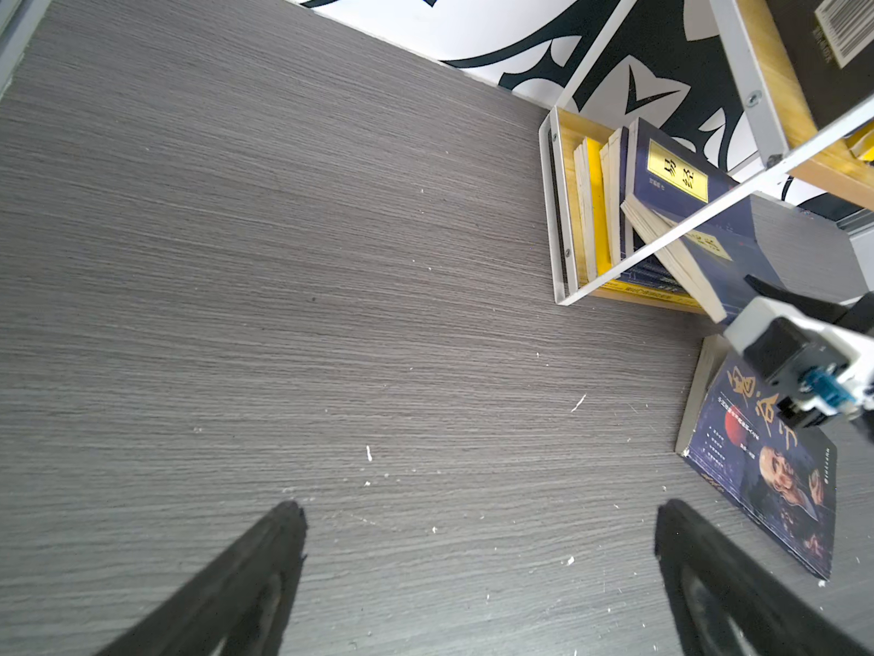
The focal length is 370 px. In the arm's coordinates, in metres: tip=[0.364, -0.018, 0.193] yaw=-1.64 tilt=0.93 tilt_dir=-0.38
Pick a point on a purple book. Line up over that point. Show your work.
Purple book: at (763, 466)
Spot straight below the gripper: (374, 500)
Gap right in the picture ≈ 0.397 m
Gap up in the picture ≈ 0.022 m
Picture right, in the arm's axes = (cos(yaw), sin(yaw)) = (cos(-1.64), sin(-1.64)) = (-0.069, -0.998)
Picture up, in the arm's axes = (-sin(yaw), cos(yaw)) = (0.998, -0.069)
Move = gap right · picture right + gap up · picture up = 0.397 · (-0.069, -0.998) + 0.022 · (0.998, -0.069) = (-0.005, -0.398) m
Goal = tip + move = (0.364, -0.018) + (-0.005, -0.398) = (0.359, -0.416) m
Distance to move = √((-0.005)² + (-0.398)²) = 0.398 m
Lined up already (within 0.02 m)? 0.398 ≥ 0.02, so no
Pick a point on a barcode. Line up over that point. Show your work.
Barcode: at (849, 28)
Spot straight below the gripper: (374, 500)
Gap right in the picture ≈ 0.186 m
Gap up in the picture ≈ 0.210 m
Picture right, in the arm's axes = (cos(yaw), sin(yaw)) = (cos(-1.64), sin(-1.64)) = (-0.069, -0.998)
Picture up, in the arm's axes = (-sin(yaw), cos(yaw)) = (0.998, -0.069)
Move = gap right · picture right + gap up · picture up = 0.186 · (-0.069, -0.998) + 0.210 · (0.998, -0.069) = (0.197, -0.200) m
Goal = tip + move = (0.364, -0.018) + (0.197, -0.200) = (0.561, -0.218) m
Distance to move = √(0.197² + (-0.200)²) = 0.281 m
Lined up already (within 0.02 m)? 0.281 ≥ 0.02, so no
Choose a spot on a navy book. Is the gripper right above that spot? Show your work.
Navy book: at (638, 177)
Spot straight below the gripper: (374, 500)
Gap right in the picture ≈ 0.193 m
Gap up in the picture ≈ 0.242 m
Picture right, in the arm's axes = (cos(yaw), sin(yaw)) = (cos(-1.64), sin(-1.64)) = (-0.069, -0.998)
Picture up, in the arm's axes = (-sin(yaw), cos(yaw)) = (0.998, -0.069)
Move = gap right · picture right + gap up · picture up = 0.193 · (-0.069, -0.998) + 0.242 · (0.998, -0.069) = (0.228, -0.209) m
Goal = tip + move = (0.364, -0.018) + (0.228, -0.209) = (0.592, -0.227) m
Distance to move = √(0.228² + (-0.209)²) = 0.309 m
Lined up (within 0.02 m)? 0.309 ≥ 0.02, so no
